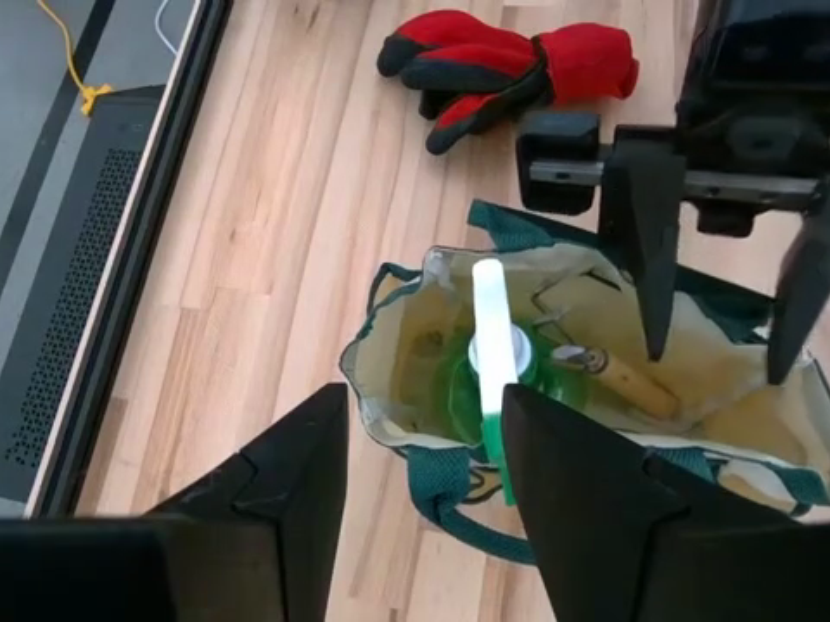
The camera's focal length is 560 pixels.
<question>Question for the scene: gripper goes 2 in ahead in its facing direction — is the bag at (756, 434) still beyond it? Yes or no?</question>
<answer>Yes.</answer>
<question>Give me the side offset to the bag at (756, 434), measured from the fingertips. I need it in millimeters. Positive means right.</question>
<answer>+148</answer>
